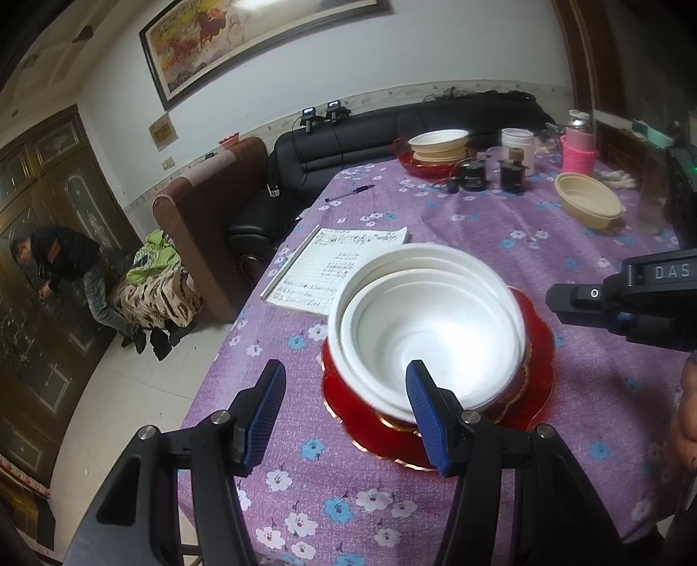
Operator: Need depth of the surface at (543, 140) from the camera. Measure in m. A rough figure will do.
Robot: 0.89 metres
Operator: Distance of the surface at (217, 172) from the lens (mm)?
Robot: 1248 millimetres
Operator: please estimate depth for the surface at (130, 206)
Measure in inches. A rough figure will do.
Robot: 88 inches
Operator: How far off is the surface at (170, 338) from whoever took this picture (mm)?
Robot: 1641 millimetres
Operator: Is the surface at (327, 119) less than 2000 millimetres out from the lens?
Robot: Yep
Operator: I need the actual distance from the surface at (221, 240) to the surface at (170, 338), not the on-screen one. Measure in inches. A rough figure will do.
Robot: 36 inches
